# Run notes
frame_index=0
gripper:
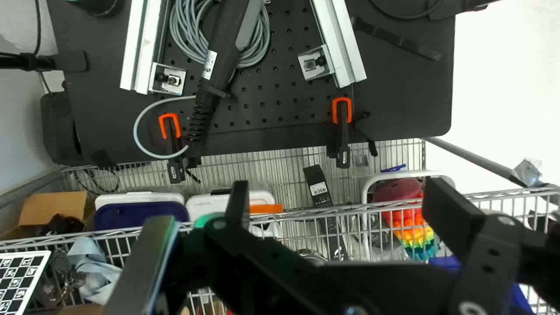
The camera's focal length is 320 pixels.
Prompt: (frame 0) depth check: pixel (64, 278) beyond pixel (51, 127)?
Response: No

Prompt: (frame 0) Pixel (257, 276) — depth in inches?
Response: 3.6 inches

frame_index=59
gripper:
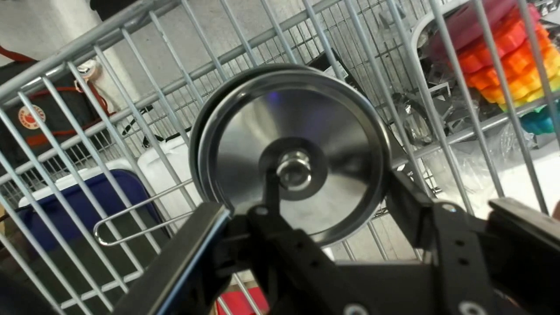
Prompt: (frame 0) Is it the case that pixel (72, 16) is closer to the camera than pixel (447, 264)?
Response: Yes

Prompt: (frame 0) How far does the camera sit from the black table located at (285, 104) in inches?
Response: 19.9 inches

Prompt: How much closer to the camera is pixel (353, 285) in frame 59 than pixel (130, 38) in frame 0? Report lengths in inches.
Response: 15.3 inches

